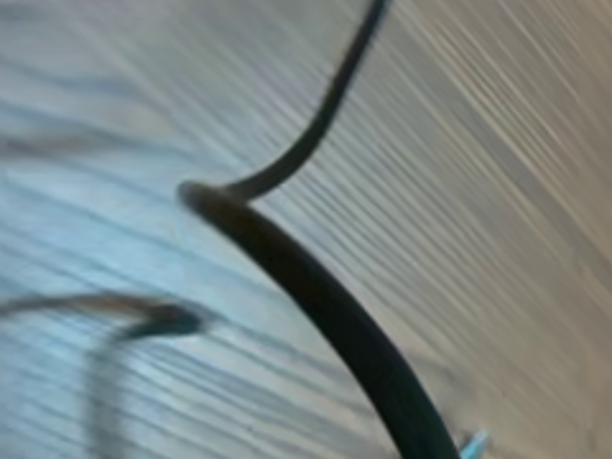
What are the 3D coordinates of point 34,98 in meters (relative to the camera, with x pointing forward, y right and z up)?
(0.273, -0.077, 0.037)

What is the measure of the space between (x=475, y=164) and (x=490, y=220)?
2.5 centimetres

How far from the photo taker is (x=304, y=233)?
0.31 meters

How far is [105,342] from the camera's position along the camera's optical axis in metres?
0.28

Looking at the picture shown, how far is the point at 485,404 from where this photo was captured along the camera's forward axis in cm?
34.6

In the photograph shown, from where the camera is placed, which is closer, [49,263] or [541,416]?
[49,263]

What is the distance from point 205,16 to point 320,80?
1.74 inches

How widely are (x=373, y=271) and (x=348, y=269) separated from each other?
11 millimetres

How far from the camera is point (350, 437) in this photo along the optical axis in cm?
31.7

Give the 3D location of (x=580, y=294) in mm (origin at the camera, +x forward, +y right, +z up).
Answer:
(372, 127, -30)

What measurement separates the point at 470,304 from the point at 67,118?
16.6cm

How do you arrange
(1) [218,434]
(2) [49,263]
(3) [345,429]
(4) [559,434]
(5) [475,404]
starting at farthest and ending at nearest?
(4) [559,434] → (5) [475,404] → (3) [345,429] → (1) [218,434] → (2) [49,263]

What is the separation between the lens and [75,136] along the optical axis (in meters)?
0.28

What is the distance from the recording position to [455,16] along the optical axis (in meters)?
0.34

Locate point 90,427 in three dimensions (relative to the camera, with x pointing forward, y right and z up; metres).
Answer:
(0.277, -0.066, -0.063)

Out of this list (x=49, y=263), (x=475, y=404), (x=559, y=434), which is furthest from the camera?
(x=559, y=434)

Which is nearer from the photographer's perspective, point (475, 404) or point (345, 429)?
point (345, 429)

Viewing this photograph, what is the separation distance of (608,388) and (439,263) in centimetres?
11.9

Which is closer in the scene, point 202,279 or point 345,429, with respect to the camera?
point 202,279

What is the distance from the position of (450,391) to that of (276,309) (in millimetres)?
85

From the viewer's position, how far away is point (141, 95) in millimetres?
287

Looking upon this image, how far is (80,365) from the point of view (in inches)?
10.87

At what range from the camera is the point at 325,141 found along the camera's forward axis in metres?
0.32
